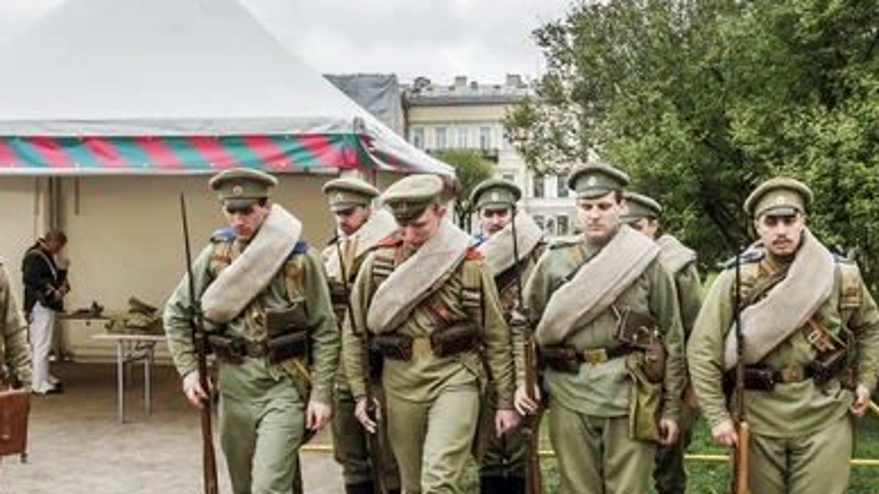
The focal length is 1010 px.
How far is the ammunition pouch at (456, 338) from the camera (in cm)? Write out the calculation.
Edge pixels: (430, 344), (477, 334)
Physical span ≈ 21.9 cm
Apparent span = √((477 − 430)² + (344 − 334)²) = 48 px
Depth = focal length × physical span ÷ apparent span = 1010 × 21.9 ÷ 48 = 460.8 cm
